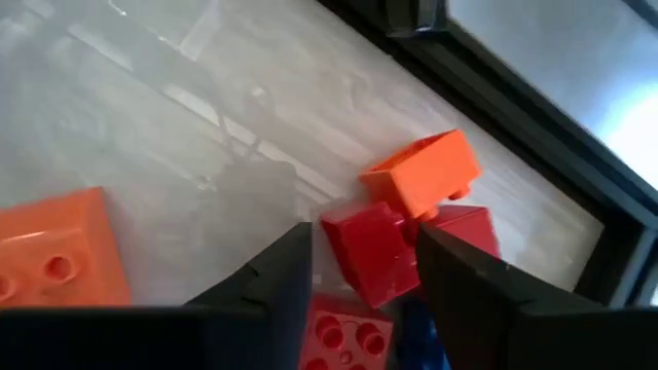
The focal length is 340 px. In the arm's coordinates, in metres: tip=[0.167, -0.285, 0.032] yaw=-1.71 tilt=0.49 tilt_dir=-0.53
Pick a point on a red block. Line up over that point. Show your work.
Red block: at (375, 250)
Where the gripper would land: (359, 241)
Error right in the image: about 0.006 m
Error up in the image: about -0.003 m
Image right, in the arm's axes = (cos(yaw), sin(yaw)) = (cos(-1.71), sin(-1.71)) = (-0.139, -0.990)
Image up, in the arm's axes = (-sin(yaw), cos(yaw)) = (0.990, -0.139)
Move = error right * image right + error up * image up = 0.006 * (-0.139, -0.990) + (-0.003) * (0.990, -0.139) = (-0.004, -0.006) m
Goal = tip + move = (0.167, -0.285) + (-0.004, -0.006) = (0.163, -0.291) m
Length of the move = sqrt((-0.004)^2 + (-0.006)^2) = 0.007 m
Already lined up (within 0.02 m)? 0.007 < 0.02, so yes
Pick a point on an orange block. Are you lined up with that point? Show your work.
Orange block: at (422, 172)
Where the gripper would land: (359, 241)
Error right in the image: about 0.022 m
Error up in the image: about 0.023 m
Image right, in the arm's axes = (cos(yaw), sin(yaw)) = (cos(-1.71), sin(-1.71)) = (-0.139, -0.990)
Image up, in the arm's axes = (-sin(yaw), cos(yaw)) = (0.990, -0.139)
Move = error right * image right + error up * image up = 0.022 * (-0.139, -0.990) + 0.023 * (0.990, -0.139) = (0.020, -0.025) m
Goal = tip + move = (0.167, -0.285) + (0.020, -0.025) = (0.187, -0.310) m
Length of the move = sqrt(0.020^2 + (-0.025)^2) = 0.032 m
Lined up (within 0.02 m)? 0.032 >= 0.02, so no
